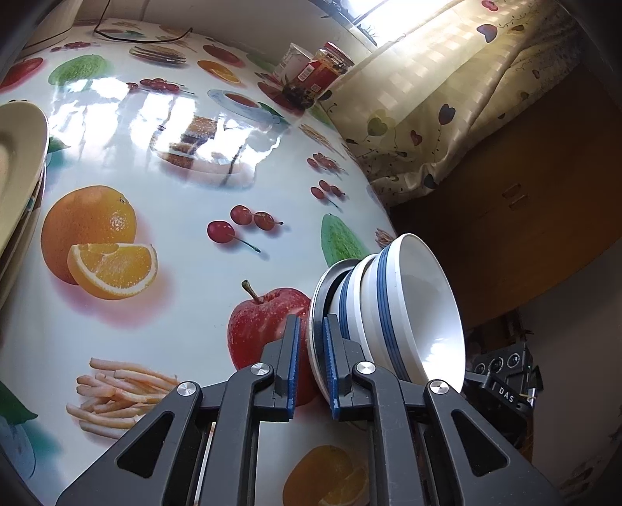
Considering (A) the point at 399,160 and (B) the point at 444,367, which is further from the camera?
(A) the point at 399,160

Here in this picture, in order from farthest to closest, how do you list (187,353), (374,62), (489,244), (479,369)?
(489,244), (374,62), (479,369), (187,353)

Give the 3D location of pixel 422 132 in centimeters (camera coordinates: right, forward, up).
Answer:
(33.8, 58.4, 38.4)

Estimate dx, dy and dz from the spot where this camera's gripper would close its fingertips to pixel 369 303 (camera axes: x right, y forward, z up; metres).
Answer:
(0.029, -0.020, 0.015)

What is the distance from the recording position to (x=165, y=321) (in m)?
0.106

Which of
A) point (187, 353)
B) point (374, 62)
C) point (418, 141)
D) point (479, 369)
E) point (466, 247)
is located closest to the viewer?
point (187, 353)

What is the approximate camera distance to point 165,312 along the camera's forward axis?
10.8 centimetres

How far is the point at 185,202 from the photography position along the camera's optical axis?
0.475ft

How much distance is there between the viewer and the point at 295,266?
19.0 cm

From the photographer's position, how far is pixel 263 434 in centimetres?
11.0

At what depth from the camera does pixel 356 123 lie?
20.42 inches

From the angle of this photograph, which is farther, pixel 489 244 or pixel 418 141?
pixel 489 244

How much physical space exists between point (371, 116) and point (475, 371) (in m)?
0.570

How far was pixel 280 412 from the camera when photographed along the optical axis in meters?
0.066

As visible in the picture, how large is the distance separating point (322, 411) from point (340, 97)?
0.632m

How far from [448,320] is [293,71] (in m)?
0.473

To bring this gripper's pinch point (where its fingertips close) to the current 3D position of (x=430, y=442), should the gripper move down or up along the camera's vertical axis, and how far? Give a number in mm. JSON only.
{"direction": "down", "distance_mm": 20}

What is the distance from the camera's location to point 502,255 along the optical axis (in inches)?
28.05

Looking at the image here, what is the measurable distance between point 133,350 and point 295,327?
0.083 metres

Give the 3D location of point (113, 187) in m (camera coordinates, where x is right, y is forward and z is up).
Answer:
(-0.124, 0.109, 0.047)

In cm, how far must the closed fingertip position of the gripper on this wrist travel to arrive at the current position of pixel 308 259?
8.2

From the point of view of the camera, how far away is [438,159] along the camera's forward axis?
54.3 cm

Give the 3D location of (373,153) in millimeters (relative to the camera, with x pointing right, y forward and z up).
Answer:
(167, 567, 282)

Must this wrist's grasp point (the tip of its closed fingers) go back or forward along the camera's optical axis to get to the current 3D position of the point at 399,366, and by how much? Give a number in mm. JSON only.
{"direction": "back", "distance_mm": 34}

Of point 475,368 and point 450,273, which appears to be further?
point 450,273

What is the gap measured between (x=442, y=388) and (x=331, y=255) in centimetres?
17.4

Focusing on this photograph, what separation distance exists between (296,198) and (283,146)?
86 millimetres
